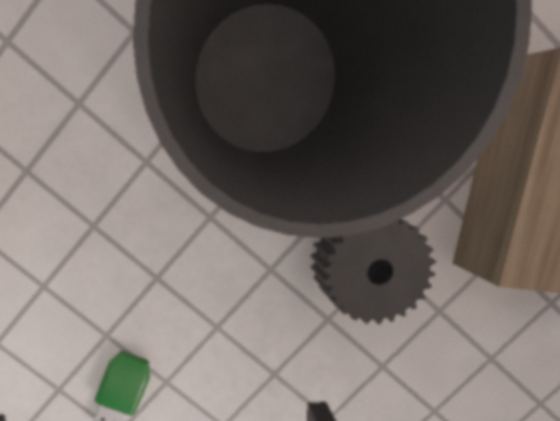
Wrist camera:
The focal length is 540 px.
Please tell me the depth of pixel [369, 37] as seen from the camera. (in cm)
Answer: 17.9cm
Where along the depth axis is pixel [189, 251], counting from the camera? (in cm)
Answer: 21.1cm
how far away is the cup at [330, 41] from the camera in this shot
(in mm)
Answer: 203mm
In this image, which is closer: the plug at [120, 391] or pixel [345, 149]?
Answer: pixel [345, 149]
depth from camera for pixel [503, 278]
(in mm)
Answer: 199mm
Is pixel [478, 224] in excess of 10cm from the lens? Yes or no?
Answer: yes
